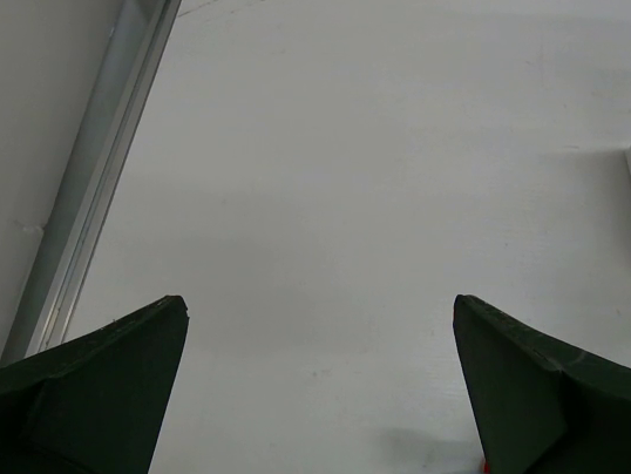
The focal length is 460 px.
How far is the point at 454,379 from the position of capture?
1.042ft

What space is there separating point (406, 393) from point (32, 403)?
278 millimetres

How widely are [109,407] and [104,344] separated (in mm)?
14

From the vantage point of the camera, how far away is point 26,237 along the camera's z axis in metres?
0.450

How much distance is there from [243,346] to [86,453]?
255mm

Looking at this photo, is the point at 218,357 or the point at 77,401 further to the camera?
the point at 218,357

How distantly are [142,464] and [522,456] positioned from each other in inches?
3.70

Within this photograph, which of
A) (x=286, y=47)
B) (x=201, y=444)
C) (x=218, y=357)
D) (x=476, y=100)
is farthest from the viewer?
(x=286, y=47)

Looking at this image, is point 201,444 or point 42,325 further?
point 42,325

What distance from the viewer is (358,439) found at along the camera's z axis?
30.8 centimetres

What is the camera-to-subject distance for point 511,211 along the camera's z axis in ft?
1.208

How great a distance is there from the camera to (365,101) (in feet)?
1.415

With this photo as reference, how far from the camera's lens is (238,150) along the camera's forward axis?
0.423 meters

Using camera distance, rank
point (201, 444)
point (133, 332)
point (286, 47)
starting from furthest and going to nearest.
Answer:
point (286, 47)
point (201, 444)
point (133, 332)

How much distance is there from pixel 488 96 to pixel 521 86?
0.109 ft

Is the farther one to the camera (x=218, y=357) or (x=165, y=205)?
(x=165, y=205)

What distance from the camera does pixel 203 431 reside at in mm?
322

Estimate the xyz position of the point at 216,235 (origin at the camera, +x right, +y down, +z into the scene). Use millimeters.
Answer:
(-83, -1, 388)

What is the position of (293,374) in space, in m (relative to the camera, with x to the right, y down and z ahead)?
(-0.016, 0.101, 0.332)

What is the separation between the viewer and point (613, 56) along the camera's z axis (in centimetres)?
42.4

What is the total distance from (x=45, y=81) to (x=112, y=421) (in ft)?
1.552

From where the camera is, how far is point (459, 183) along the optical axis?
0.384 m

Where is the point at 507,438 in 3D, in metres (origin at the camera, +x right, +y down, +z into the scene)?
(0.044, 0.046, 0.102)
